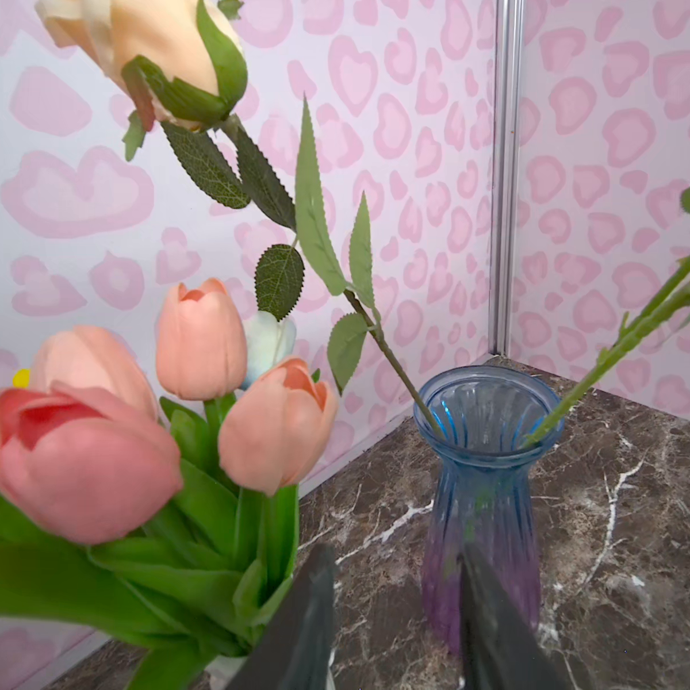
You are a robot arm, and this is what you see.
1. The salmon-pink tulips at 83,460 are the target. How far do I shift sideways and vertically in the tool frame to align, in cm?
left by 7.1 centimetres, up by 2.6 centimetres
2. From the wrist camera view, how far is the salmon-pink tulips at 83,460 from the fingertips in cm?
7.6 centimetres
